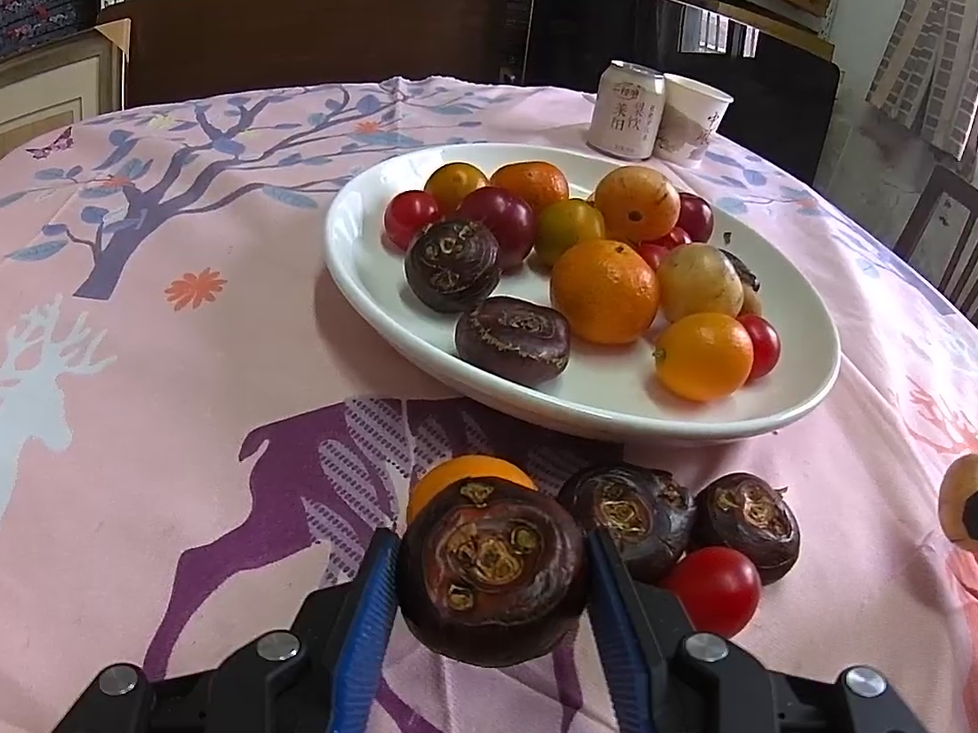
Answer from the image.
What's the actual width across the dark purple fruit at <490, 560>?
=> around 0.039 meters
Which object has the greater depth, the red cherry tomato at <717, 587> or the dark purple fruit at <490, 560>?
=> the red cherry tomato
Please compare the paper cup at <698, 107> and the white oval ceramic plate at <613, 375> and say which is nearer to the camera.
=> the white oval ceramic plate
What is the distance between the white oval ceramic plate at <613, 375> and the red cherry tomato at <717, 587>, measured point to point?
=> around 0.105 meters
